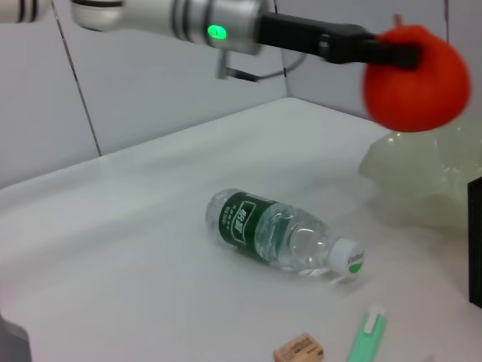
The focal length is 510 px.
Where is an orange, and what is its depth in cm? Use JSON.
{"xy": [416, 85], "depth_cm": 43.4}
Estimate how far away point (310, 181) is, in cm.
68.1
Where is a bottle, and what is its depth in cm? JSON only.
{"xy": [282, 235], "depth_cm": 48.3}
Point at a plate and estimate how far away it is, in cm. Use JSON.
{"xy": [419, 183], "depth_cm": 60.5}
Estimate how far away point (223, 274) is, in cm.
52.0
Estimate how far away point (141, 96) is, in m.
0.93
